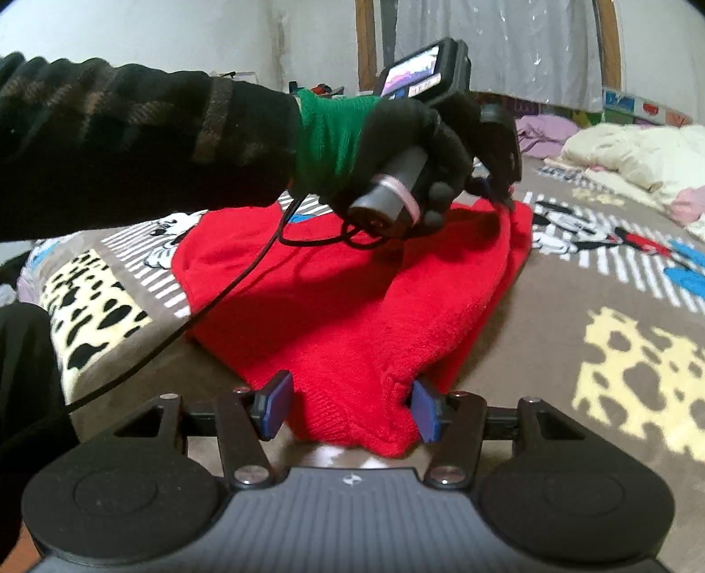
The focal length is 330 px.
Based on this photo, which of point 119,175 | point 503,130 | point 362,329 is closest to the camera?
point 119,175

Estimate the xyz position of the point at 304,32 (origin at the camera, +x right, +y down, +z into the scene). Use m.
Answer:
(-0.333, -1.793, 1.837)

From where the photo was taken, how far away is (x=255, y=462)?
0.193 feet

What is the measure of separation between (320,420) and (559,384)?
0.437ft

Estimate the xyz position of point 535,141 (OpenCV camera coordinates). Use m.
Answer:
(0.713, -0.571, 1.079)

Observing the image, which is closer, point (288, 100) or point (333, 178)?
point (288, 100)

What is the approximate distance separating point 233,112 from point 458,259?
0.171m

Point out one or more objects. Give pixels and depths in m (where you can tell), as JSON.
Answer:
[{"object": "black cable", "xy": [210, 306]}, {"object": "red knit garment", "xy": [354, 301], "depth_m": 0.230}]

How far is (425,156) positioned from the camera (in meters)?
0.208

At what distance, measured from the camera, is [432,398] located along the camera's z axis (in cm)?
9.7

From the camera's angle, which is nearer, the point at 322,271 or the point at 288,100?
the point at 288,100

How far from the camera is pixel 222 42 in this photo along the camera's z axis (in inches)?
64.96

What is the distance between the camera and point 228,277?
0.269 metres

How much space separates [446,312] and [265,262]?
175 mm

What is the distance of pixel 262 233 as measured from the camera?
343 millimetres

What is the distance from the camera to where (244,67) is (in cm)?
185.2

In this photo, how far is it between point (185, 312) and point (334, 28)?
2.269m

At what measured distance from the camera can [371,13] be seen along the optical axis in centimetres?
157.7
